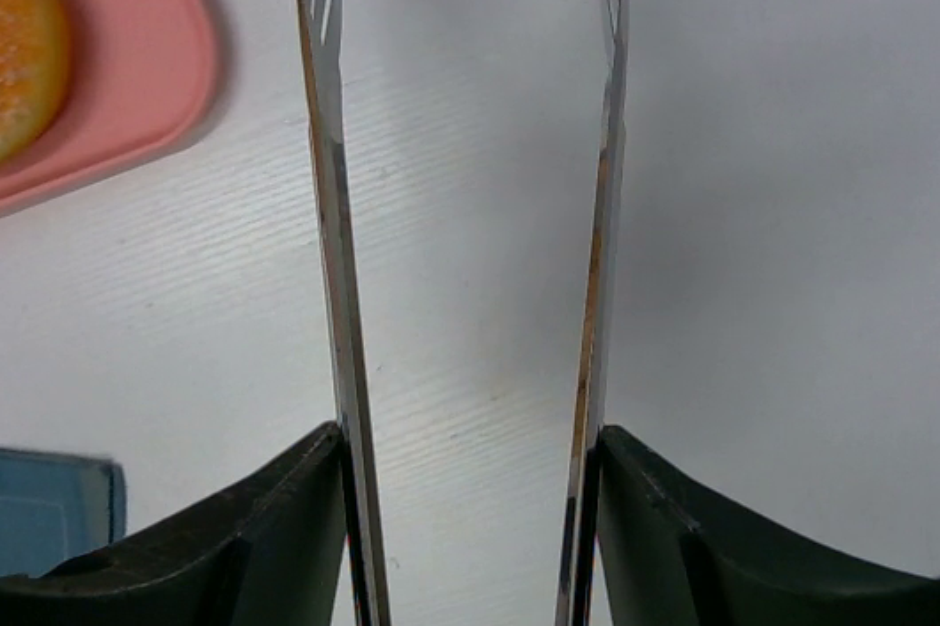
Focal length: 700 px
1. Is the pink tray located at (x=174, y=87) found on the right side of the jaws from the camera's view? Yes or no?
no
